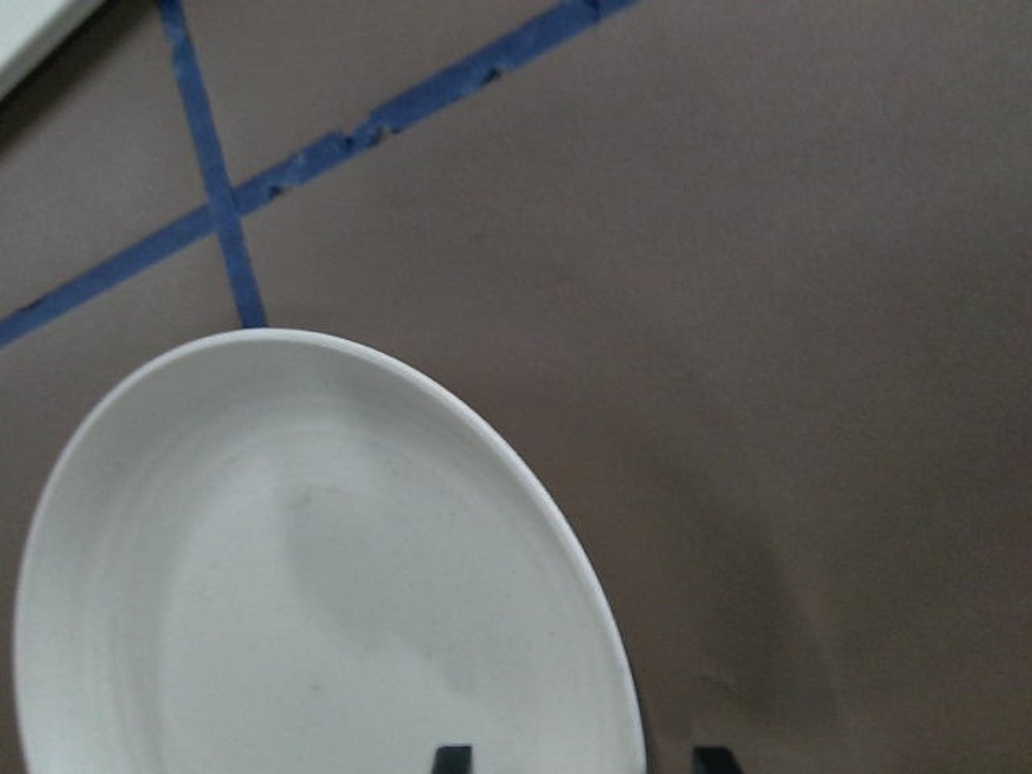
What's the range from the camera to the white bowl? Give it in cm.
Depth: 22.5cm.
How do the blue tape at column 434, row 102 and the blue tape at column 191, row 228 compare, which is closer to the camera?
The blue tape at column 434, row 102.
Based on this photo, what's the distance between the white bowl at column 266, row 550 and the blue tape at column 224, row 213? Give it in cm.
10.5cm or so.
